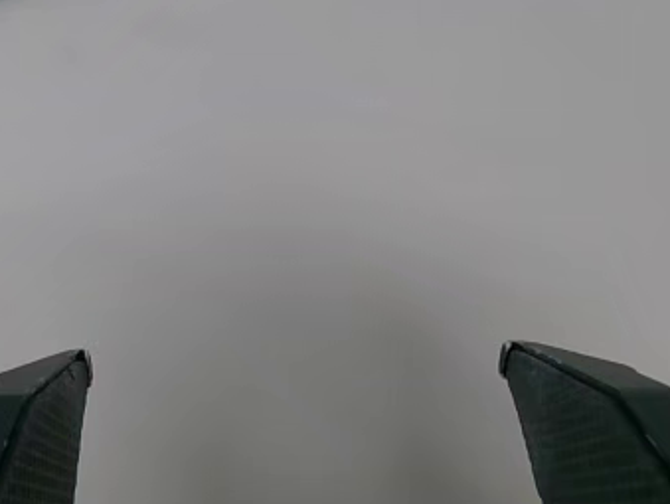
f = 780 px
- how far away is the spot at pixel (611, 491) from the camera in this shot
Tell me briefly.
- Depth: 3.1 in.
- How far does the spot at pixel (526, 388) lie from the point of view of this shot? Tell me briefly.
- That's 4.0 in.
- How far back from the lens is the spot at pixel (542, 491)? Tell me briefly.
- Somewhere near 3.8 in.
